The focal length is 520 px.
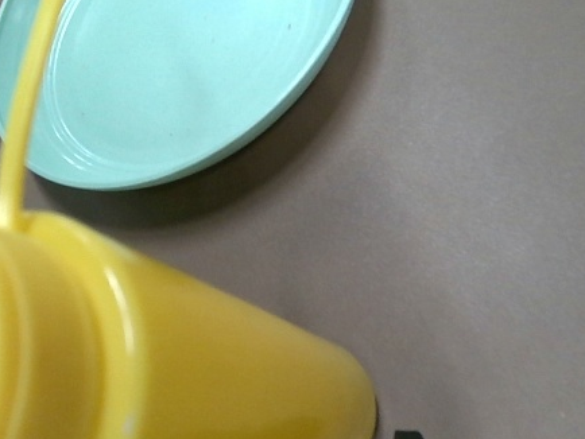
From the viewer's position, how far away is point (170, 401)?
60 mm

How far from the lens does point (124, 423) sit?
5.3 cm

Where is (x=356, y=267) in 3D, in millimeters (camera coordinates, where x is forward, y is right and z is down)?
(192, 23, 18)

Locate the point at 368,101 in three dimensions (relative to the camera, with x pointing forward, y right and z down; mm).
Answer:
(215, 31, -47)

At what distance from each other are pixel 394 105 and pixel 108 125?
136 mm

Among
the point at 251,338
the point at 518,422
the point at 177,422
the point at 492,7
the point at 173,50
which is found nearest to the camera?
the point at 177,422

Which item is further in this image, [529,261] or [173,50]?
[173,50]

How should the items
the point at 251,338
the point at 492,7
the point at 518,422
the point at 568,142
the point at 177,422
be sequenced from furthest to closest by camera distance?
the point at 492,7, the point at 568,142, the point at 518,422, the point at 251,338, the point at 177,422

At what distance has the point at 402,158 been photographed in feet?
0.661

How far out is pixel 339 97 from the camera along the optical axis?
221mm

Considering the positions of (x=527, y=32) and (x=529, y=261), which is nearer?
(x=529, y=261)

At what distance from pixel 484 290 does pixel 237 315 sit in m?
0.109

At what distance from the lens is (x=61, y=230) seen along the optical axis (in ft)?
0.203

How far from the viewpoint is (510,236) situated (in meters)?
0.178

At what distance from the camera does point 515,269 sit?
0.173 m

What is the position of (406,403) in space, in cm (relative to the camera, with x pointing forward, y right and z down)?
(16.9, 3.8, 6.1)

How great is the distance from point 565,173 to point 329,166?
0.276 feet

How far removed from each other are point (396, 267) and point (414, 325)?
0.071 feet

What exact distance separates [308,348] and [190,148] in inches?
4.97

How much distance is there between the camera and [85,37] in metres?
0.281

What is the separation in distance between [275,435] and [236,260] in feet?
0.399

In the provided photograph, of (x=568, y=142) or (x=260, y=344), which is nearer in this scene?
(x=260, y=344)

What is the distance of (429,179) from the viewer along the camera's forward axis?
0.639 ft
